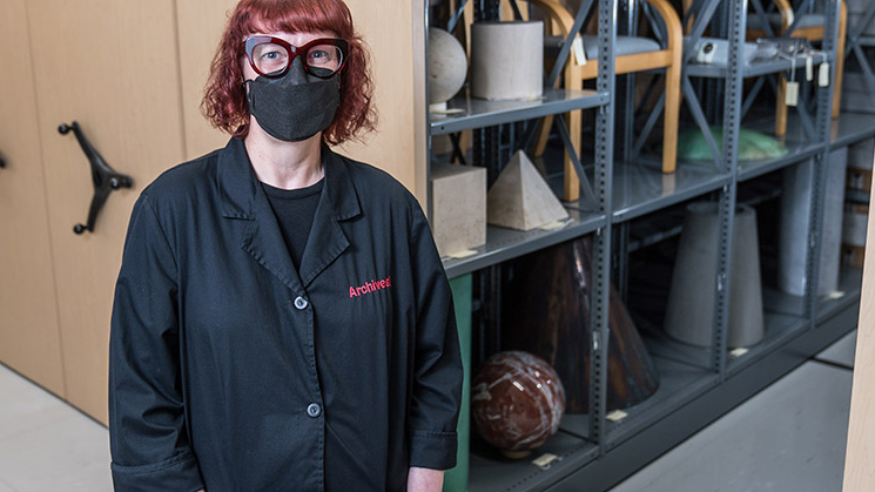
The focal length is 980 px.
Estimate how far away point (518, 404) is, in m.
2.928
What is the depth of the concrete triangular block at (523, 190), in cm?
289.3
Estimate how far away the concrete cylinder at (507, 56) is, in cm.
281.6
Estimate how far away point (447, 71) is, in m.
2.613
